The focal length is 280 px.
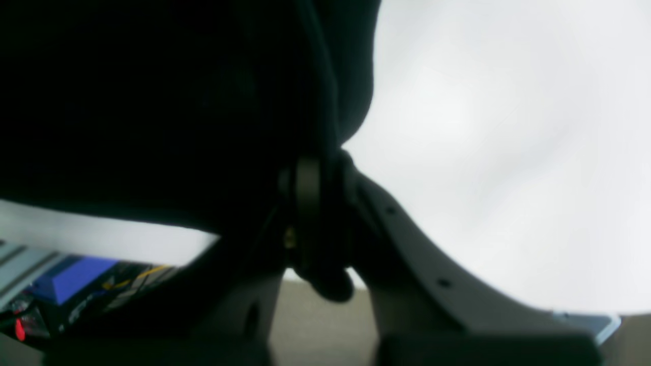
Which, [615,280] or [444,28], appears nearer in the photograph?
[444,28]

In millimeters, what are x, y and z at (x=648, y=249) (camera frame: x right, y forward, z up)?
(234, 198, -48)

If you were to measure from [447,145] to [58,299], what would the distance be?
0.45 meters

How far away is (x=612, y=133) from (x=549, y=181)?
46 mm

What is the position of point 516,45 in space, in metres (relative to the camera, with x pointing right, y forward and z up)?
(0.105, 0.153, 0.076)

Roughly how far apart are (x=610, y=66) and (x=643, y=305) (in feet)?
0.64

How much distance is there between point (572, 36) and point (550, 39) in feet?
0.04

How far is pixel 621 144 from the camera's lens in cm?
17.2

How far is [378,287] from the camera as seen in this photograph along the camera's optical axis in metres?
0.08

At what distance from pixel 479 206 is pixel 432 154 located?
0.05 meters

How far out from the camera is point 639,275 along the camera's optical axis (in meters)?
0.20

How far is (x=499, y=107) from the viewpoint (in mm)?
162

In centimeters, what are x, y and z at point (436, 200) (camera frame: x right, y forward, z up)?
(7.0, 17.8, -1.1)

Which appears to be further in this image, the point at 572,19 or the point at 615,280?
the point at 615,280

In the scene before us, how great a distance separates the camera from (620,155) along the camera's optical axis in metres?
0.17

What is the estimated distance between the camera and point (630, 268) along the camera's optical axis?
0.20 m

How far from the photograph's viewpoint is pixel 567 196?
0.596ft

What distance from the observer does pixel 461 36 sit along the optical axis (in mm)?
150

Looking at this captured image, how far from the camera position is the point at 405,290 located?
62 mm

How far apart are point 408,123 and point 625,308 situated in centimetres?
23.5
